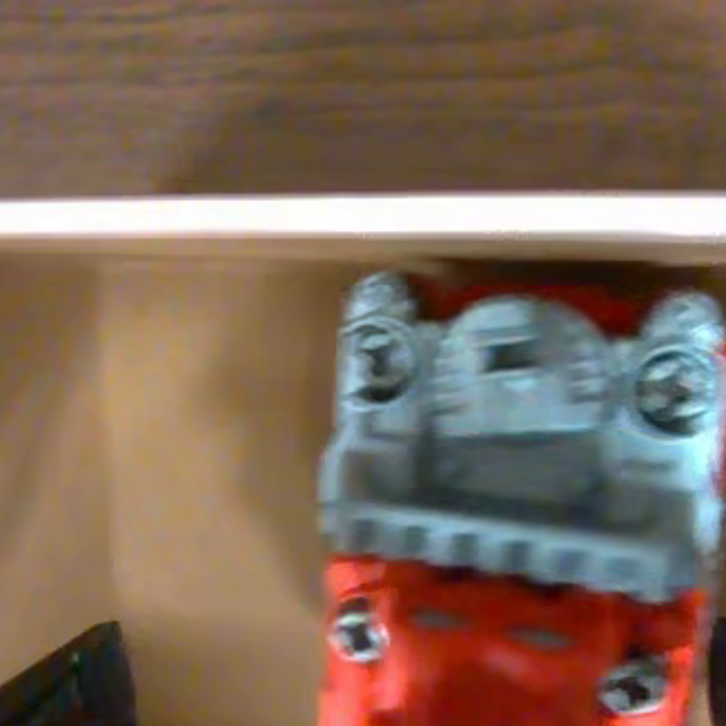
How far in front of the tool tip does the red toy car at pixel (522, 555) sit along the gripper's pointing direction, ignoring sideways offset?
1.2 cm.
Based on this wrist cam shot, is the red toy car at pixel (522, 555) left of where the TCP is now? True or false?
False.
